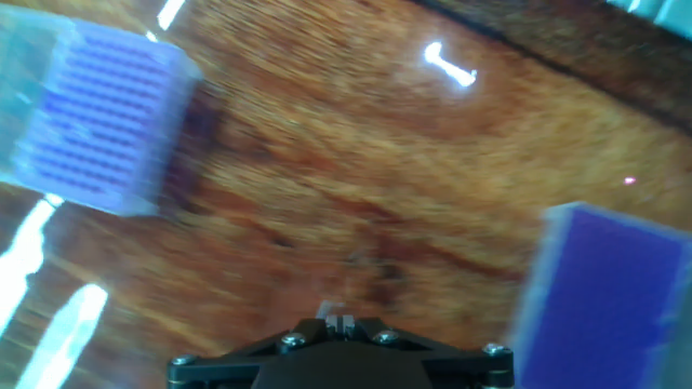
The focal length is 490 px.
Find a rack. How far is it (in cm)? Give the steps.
Position in the image: (100, 122)
Edge pixels: (57, 194), (105, 27)
Apparent span = √((105 - 57)² + (194 - 27)²) = 174 px
Physical span ≈ 12.0 cm
Depth = focal length × physical span / apparent span = 490 × 12.0 / 174 = 33.8 cm
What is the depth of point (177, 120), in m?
0.375
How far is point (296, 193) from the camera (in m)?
0.370
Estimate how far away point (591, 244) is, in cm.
31.3
